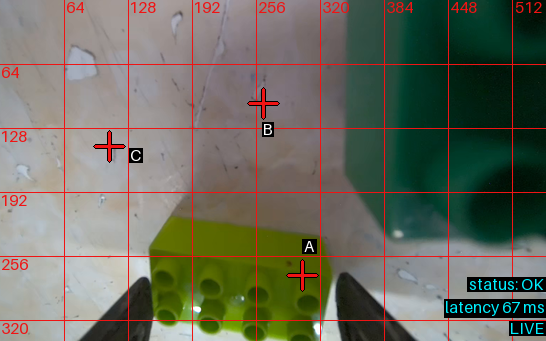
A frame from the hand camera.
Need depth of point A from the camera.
around 8.3 centimetres
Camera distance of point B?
around 8.2 centimetres
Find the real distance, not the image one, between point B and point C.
around 6.4 centimetres
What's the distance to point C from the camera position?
around 8.8 centimetres
